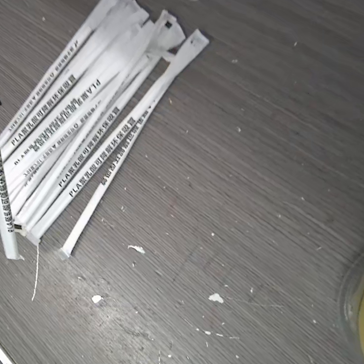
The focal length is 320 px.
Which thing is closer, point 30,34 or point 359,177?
point 359,177

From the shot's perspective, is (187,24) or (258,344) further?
(187,24)

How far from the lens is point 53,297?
296mm

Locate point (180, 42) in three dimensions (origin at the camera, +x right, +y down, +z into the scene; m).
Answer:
(-0.006, -0.114, 0.302)

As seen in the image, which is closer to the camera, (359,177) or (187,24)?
(359,177)

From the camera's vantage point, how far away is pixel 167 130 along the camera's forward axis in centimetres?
29.9

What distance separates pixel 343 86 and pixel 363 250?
0.112m

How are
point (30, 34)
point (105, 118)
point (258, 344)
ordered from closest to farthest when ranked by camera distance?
point (258, 344) → point (105, 118) → point (30, 34)

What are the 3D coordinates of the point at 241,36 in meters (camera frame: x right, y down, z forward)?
(0.043, -0.110, 0.299)

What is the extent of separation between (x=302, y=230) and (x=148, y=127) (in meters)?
0.145

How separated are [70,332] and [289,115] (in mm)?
261

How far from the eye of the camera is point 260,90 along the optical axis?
0.294 m

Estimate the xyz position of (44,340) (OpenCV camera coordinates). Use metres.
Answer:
(-0.137, 0.152, 0.293)

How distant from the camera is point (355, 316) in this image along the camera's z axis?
0.275 meters

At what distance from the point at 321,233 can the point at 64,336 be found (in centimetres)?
23.6

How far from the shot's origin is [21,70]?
32.0 cm

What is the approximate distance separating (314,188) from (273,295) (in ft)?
0.267

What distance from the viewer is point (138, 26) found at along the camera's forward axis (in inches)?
11.63

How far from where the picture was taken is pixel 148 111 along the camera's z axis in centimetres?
29.8

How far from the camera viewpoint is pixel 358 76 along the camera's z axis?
289 mm

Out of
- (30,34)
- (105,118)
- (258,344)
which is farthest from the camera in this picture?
(30,34)

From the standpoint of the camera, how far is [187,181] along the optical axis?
293mm

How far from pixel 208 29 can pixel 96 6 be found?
10.9cm
